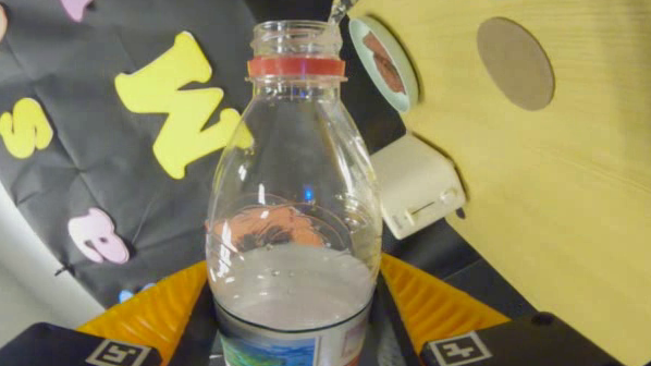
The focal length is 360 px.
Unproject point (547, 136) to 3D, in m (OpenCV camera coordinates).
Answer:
(0.228, -0.041, 0.313)

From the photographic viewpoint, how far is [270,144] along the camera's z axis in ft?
0.322

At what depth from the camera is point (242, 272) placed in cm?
10.3

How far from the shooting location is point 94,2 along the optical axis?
0.689 m

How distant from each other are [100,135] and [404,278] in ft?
3.370

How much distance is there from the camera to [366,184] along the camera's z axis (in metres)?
0.108

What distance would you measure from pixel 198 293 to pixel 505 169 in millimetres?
456

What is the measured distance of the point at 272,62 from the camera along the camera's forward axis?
0.094m

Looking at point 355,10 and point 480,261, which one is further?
point 480,261

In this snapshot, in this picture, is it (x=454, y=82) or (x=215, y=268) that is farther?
(x=454, y=82)

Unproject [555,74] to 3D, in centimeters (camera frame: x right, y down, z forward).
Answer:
(19.9, -9.2, 24.4)

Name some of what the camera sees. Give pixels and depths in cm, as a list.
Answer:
- round brown coaster [516,62]: 28.9 cm
- small white box [417,185]: 59.5 cm
- bottle [293,223]: 9.9 cm

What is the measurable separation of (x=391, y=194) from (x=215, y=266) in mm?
518

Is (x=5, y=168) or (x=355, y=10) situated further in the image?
(x=5, y=168)

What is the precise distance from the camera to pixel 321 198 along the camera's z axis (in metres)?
0.100

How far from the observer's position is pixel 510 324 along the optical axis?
0.082 metres

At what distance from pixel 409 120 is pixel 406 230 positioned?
308 millimetres

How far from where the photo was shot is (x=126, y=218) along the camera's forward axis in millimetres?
1008
